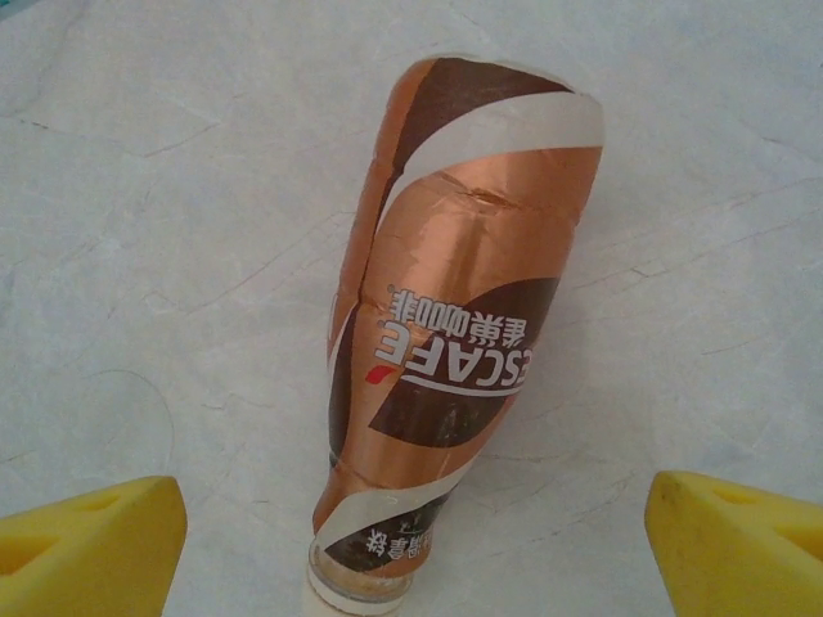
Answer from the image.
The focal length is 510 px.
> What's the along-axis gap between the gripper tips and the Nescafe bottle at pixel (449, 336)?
approx. 3.6 cm
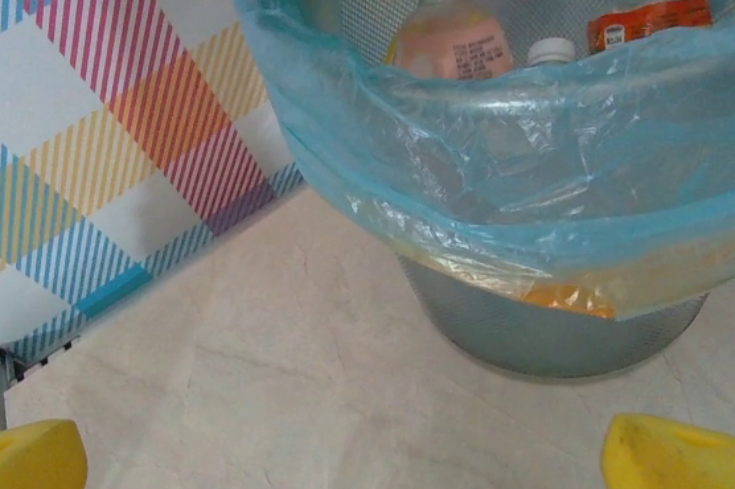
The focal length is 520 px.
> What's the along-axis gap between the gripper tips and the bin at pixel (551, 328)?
approx. 16.5 cm
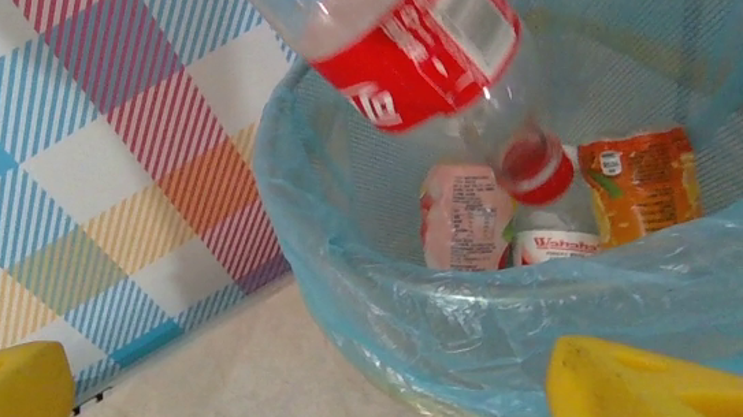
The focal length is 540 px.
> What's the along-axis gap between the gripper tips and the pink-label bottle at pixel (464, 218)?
approx. 25.6 cm
